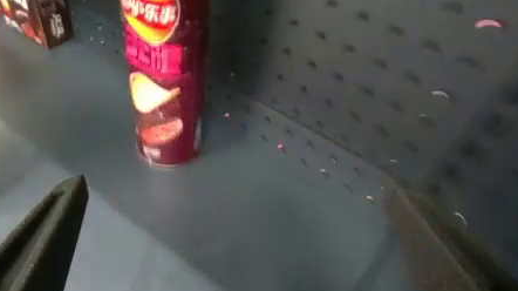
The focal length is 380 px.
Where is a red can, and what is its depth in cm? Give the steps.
Location: (163, 76)
Endpoints: (128, 78), (204, 78)
Size in the image = 204 - 128 = 76 px
Real size ≈ 6.5 cm
Depth = focal length * real size / size in the image = 380 * 6.5 / 76 = 32.5 cm
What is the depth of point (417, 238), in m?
0.102
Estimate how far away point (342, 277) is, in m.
0.352
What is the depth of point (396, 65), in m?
0.284
